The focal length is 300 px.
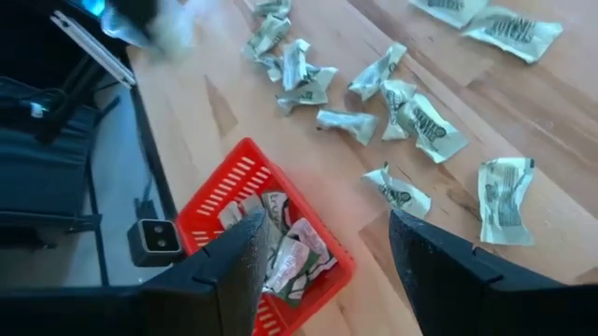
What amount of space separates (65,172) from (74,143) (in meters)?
0.242

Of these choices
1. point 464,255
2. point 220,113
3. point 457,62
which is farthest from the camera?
point 220,113

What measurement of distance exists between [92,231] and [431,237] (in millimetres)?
2451

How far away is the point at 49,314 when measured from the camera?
0.118ft

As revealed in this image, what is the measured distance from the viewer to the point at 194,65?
441mm

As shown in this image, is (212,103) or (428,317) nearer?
(428,317)

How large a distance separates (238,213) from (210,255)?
225mm

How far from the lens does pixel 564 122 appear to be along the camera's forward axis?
0.669ft

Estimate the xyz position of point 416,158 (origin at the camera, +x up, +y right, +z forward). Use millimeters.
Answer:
(9, 92, 248)

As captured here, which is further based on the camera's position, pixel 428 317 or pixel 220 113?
pixel 220 113

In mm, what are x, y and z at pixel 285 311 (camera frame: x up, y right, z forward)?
(-127, -17, 269)

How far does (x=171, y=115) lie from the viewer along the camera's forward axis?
43.9 cm

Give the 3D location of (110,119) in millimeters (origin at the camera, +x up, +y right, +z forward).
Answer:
(381, -1479, 2296)

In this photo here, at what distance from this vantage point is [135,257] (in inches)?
12.41

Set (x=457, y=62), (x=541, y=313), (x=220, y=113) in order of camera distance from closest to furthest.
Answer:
(x=541, y=313) < (x=457, y=62) < (x=220, y=113)

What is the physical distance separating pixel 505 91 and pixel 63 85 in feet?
2.578

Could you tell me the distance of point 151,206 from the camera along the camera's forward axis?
370 mm

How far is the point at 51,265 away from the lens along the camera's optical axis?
2167 millimetres

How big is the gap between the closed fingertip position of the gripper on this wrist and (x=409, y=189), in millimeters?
142

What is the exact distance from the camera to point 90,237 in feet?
6.582

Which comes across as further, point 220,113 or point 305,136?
point 220,113

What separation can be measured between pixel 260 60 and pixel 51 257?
8.808ft

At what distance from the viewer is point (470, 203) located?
0.221 m

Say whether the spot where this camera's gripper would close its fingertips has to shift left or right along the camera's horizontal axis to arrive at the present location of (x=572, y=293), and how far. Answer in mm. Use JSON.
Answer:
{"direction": "right", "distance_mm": 27}

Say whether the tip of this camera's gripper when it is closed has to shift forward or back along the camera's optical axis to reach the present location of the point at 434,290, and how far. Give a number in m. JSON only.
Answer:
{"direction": "back", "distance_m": 0.033}

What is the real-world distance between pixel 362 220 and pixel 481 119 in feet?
0.400

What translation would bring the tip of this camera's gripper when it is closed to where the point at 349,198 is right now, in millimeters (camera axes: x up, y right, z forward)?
(-7, 30, 159)
